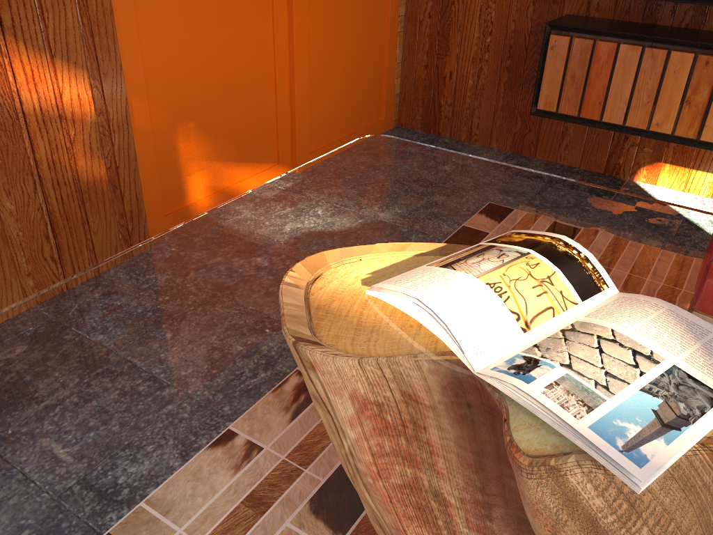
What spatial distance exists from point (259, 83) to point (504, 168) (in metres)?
1.51

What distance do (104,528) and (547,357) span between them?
0.50m

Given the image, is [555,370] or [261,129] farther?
[261,129]

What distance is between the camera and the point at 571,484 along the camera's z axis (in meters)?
0.59

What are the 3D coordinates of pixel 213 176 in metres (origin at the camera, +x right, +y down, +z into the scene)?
(-0.57, -0.36, 2.46)

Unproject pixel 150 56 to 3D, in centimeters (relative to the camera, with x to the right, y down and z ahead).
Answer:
(-68, -70, 204)

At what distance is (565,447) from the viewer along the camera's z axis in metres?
0.63

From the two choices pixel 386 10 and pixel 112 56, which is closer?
pixel 112 56

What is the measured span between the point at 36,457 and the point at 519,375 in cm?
51

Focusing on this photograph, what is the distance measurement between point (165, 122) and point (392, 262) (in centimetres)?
151

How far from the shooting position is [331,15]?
273 cm

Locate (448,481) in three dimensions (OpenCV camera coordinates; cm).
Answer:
(9, 21, 59)

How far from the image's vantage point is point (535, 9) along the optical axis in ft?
9.36

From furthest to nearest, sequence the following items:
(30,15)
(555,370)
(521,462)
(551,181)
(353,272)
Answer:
(30,15)
(551,181)
(353,272)
(555,370)
(521,462)

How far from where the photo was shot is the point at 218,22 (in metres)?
2.24

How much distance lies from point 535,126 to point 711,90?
878 mm

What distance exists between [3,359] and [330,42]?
2359mm

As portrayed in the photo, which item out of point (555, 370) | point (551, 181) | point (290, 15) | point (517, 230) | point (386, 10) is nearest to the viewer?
point (555, 370)

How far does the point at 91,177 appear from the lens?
1.92 meters

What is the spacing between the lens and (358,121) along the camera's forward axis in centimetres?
319

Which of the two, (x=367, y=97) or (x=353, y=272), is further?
(x=367, y=97)

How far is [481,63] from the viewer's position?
3.10 metres

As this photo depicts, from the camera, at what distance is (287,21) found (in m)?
2.52
